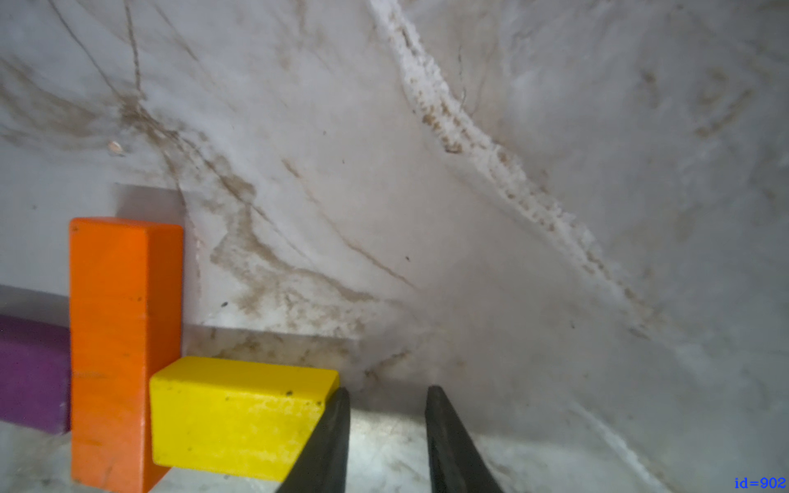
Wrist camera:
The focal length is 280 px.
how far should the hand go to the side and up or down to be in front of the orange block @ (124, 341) left: 8.8 cm and up: 2.1 cm
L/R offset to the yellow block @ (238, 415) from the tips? left: 4.8 cm
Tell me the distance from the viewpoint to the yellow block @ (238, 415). 8.8 cm
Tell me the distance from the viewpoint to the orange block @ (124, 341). 9.1 cm
